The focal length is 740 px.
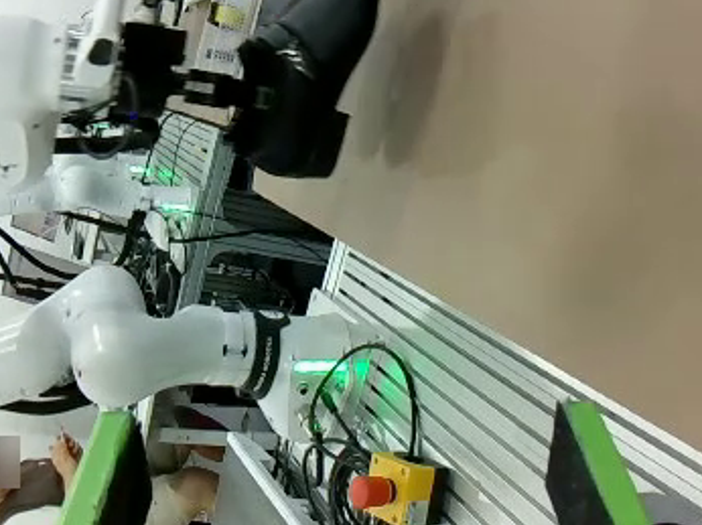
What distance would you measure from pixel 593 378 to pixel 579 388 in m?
0.20

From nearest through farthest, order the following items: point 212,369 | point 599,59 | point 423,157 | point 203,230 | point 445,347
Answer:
point 599,59, point 423,157, point 445,347, point 212,369, point 203,230

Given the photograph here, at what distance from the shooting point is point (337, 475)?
0.98 m

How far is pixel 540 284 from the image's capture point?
21.20 inches

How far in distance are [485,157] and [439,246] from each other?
0.10 m

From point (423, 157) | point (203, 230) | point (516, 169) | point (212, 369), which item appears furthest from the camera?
point (203, 230)

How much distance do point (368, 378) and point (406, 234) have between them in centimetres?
33.9

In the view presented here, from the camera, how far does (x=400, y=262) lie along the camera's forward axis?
2.386 feet

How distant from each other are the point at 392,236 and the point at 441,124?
0.13m

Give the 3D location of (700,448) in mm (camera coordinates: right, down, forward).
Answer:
(203, 110, 384)

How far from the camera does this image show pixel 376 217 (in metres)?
0.78

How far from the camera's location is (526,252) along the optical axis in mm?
559

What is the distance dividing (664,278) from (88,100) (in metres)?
0.51

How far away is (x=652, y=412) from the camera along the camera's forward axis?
0.42 metres

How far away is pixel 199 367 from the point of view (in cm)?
95.8

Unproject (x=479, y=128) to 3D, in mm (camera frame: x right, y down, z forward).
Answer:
(115, -118, 636)

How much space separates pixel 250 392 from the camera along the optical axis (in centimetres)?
101.5

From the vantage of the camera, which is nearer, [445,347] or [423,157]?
[423,157]

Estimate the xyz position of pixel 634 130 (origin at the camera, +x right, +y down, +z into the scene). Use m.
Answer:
(0.194, -0.088, 0.472)

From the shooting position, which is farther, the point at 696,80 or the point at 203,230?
the point at 203,230

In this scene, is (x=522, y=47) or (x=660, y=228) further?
(x=522, y=47)

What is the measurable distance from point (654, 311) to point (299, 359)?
2.128ft

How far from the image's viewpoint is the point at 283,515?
1.04 meters
